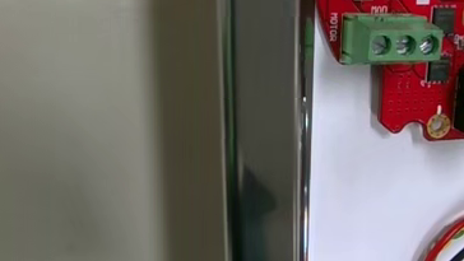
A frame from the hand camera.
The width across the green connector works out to 1.1 centimeters.
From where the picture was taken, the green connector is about 10.9 centimeters away.
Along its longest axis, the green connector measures 2.2 centimeters.
